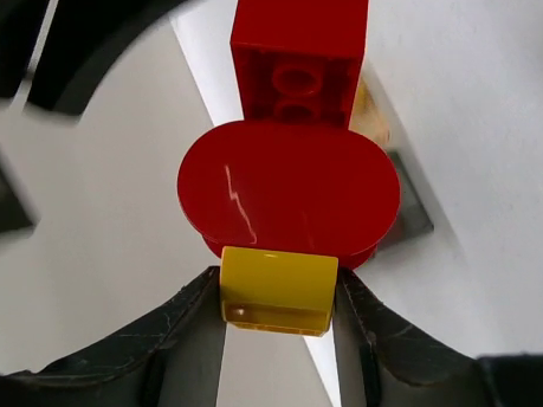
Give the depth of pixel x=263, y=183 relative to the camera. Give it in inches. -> around 5.1 in
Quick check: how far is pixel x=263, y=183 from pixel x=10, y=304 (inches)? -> around 20.8 in
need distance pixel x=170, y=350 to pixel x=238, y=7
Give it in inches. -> around 3.2 in
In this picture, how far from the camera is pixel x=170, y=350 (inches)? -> around 3.3 in
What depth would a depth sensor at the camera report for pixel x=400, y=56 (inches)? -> around 13.4 in
